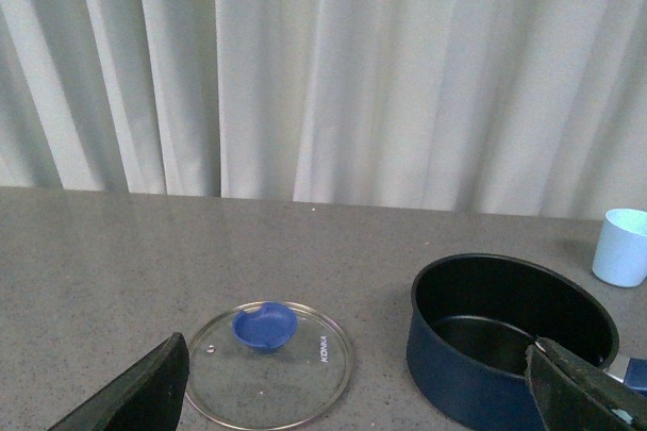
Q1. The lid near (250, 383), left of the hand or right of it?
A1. The lid near (250, 383)? left.

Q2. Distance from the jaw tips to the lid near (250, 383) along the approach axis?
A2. 20.8 centimetres ahead.

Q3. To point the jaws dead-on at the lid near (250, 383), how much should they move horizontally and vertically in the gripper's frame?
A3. It's 6.9 centimetres to the left and 22.6 centimetres down.

